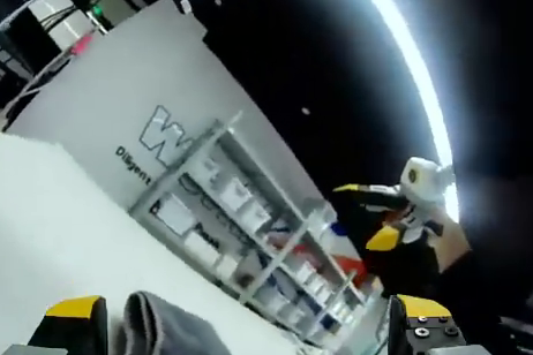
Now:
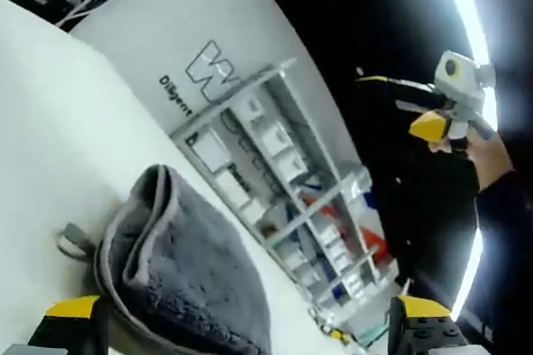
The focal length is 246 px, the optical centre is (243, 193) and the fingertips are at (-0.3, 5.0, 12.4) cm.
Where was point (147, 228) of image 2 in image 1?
out of view
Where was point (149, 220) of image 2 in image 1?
[146, 350]
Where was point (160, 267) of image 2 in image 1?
out of view
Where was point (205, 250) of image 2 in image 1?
out of view
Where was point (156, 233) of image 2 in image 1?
out of view
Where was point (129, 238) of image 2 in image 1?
out of view
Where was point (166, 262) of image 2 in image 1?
out of view
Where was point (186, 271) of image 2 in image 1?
out of view
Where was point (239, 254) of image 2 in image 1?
[214, 348]
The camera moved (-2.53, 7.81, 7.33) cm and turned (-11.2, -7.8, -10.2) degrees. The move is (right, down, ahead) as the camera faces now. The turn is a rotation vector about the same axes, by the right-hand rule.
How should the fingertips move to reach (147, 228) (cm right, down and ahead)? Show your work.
Match in image 1: out of view, so can't triangulate
Estimated depth ≈ 15.2 cm
Right of the camera ≈ -6.4 cm
Down from the camera ≈ 2.4 cm
From the fingertips = (right, down, depth) - fingertips = (-6.4, 2.4, 15.2) - (-0.3, 5.0, 12.4) = (-6.1, -2.6, 2.8) cm
Between the fingers? no
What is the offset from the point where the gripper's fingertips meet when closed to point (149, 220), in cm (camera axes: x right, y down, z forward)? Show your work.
Match in image 1: (146, 350)
Lens distortion: too large to triangulate
Estimated depth ≈ 15.9 cm
Right of the camera ≈ -6.5 cm
Down from the camera ≈ 1.9 cm
From the fingertips = (right, down, depth) - fingertips = (-6.5, 1.9, 15.9) - (-0.3, 5.0, 12.4) = (-6.2, -3.1, 3.5) cm
Between the fingers? no
